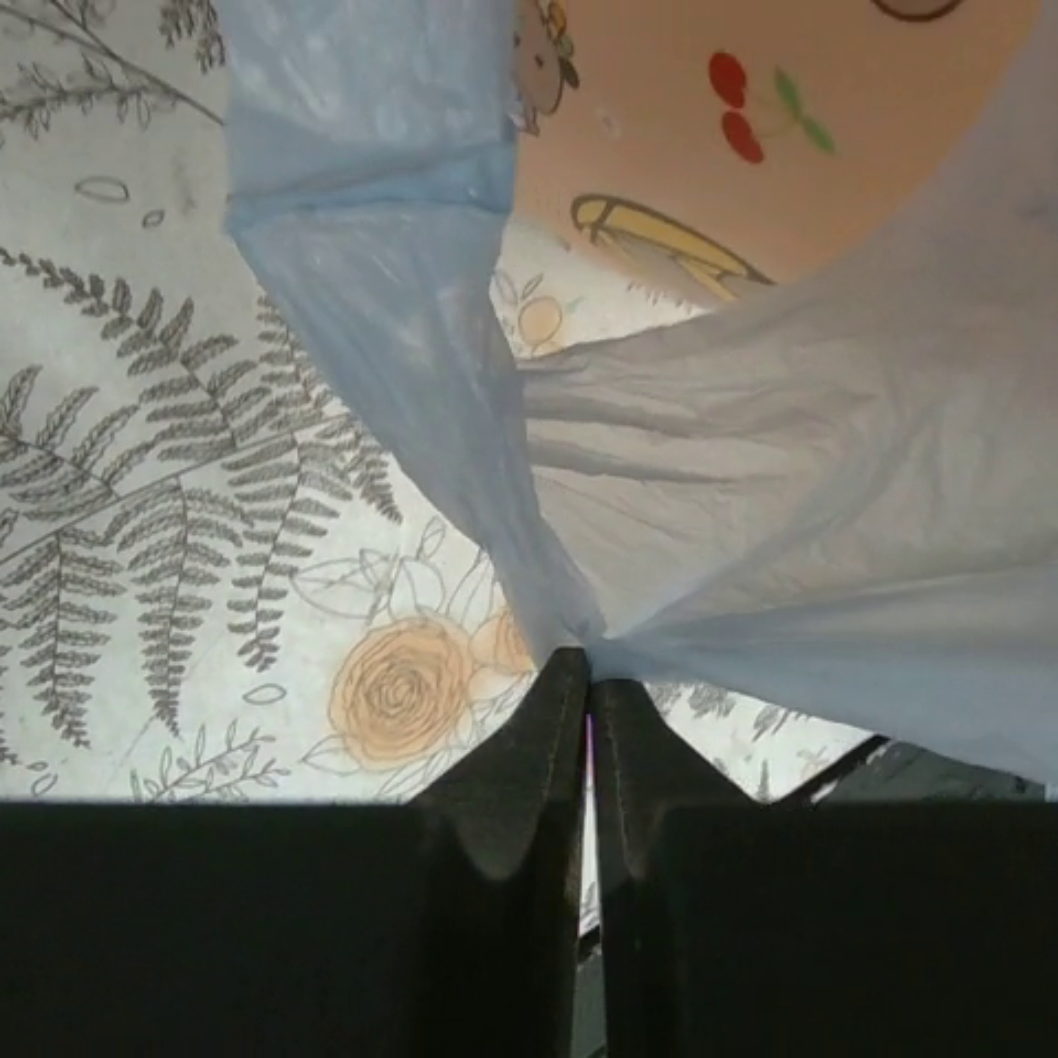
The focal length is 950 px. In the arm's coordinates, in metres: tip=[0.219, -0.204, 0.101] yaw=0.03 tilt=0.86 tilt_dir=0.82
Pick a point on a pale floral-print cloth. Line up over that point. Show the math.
Pale floral-print cloth: at (67, 571)
Going straight down, the gripper lands at: (345, 530)
Offset right in the picture ≈ -0.056 m
Offset up in the picture ≈ 0.003 m
Picture right, in the arm's axes = (cos(yaw), sin(yaw)) = (cos(0.03), sin(0.03)) = (1.000, 0.030)
Picture up, in the arm's axes = (-sin(yaw), cos(yaw)) = (-0.030, 1.000)
Move = offset right · picture right + offset up · picture up = -0.056 · (1.000, 0.030) + 0.003 · (-0.030, 1.000) = (-0.056, 0.001) m
New position = tip + move = (0.219, -0.204) + (-0.056, 0.001) = (0.163, -0.203) m
Length of the move = √((-0.056)² + 0.001²) = 0.056 m
Lined up before the move (within 0.02 m)? 0.056 ≥ 0.02, so no
